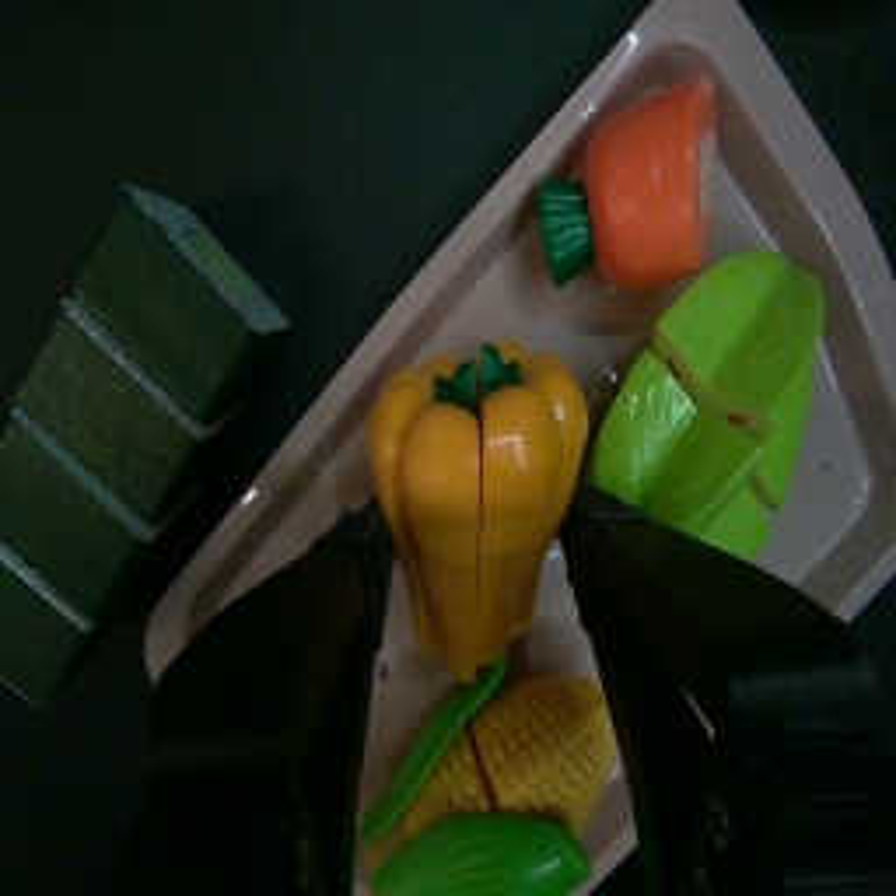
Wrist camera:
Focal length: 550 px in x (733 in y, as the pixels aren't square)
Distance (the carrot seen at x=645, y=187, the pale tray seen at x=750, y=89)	4.6cm
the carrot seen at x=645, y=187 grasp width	2.7cm
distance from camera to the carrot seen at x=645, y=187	11.9cm
